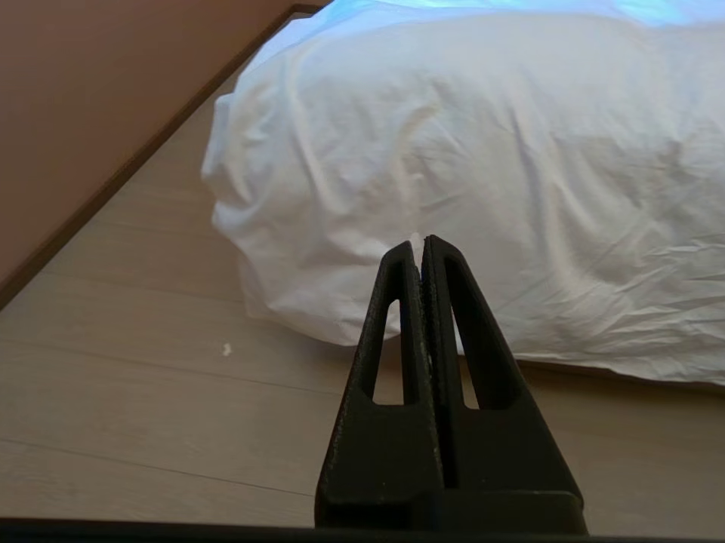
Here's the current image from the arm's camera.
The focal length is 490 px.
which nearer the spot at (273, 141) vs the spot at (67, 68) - The spot at (273, 141).
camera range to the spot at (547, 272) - 0.660 m.
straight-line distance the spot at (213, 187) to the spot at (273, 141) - 0.125 m.
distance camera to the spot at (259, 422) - 0.912 m.
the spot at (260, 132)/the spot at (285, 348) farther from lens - The spot at (285, 348).
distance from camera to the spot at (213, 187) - 0.750 m.
